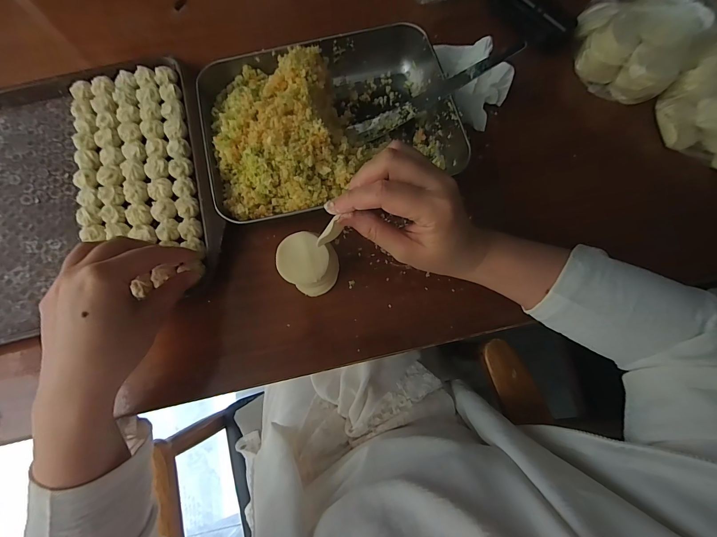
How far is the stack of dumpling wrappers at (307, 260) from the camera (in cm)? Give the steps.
Edge pixels: (309, 231), (309, 296)
Physical span ≈ 6.3 cm
Span in pixels = 296 - 231 = 65 px
Focal length ≈ 330 px
Depth = focal length * physical span / span in pixels = 330 * 6.3 / 65 = 32.0 cm
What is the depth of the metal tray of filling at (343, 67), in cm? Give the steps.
Edge pixels: (205, 157), (453, 98)
Physical span ≈ 26.5 cm
Span in pixels = sqrt((453 - 205)^2 + (157 - 98)^2) = 255 px
Depth = focal length * physical span / span in pixels = 330 * 26.5 / 255 = 34.3 cm
